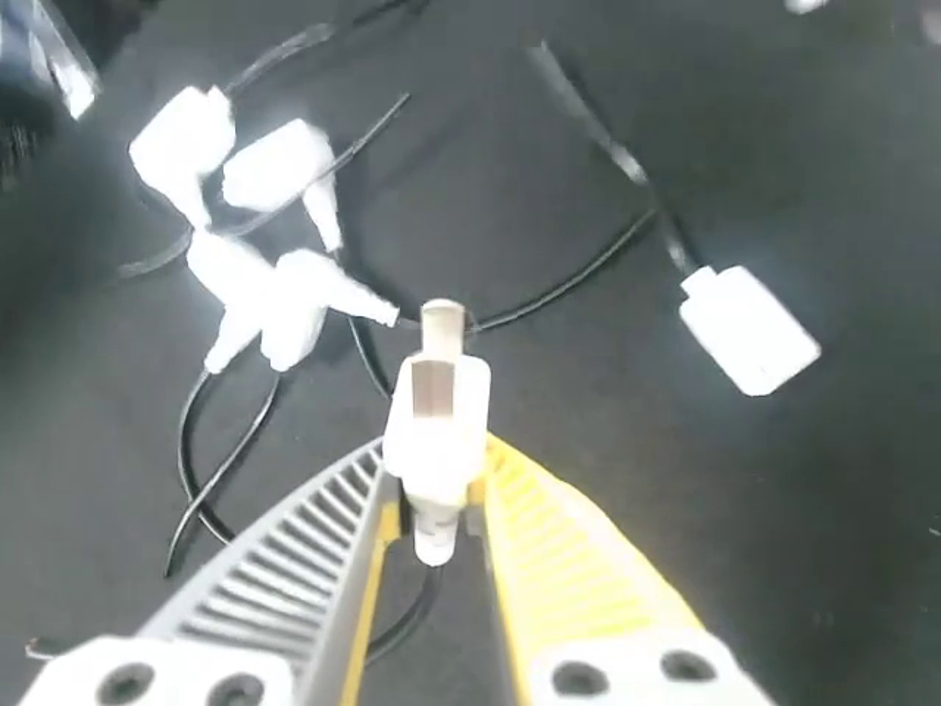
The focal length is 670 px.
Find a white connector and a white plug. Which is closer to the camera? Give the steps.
White connector: pixel (435, 427), depth ≈ 11.0 cm
White plug: pixel (737, 319), depth ≈ 27.4 cm
Compare the depths: 11.0 < 27.4
Answer: white connector
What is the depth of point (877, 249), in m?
0.282
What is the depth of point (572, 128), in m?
0.319
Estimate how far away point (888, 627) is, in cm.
27.0
